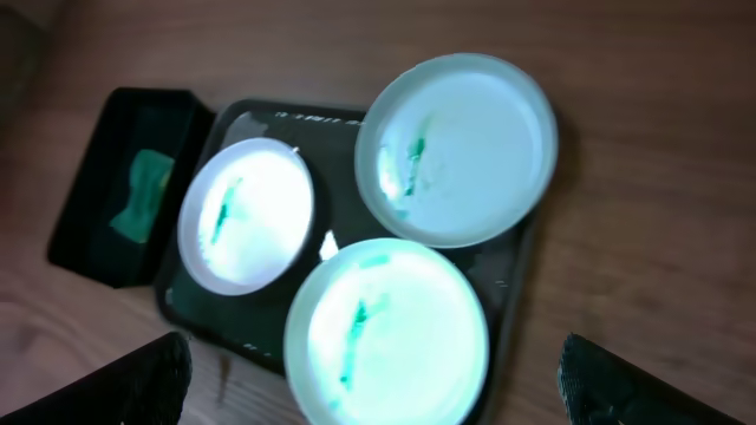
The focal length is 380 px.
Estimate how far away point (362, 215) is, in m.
0.41
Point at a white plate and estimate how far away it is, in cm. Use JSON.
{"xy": [455, 155], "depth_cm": 37.4}
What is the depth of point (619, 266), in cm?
31.4
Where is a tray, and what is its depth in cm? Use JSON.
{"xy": [238, 322], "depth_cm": 42.7}
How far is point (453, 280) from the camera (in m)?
0.34
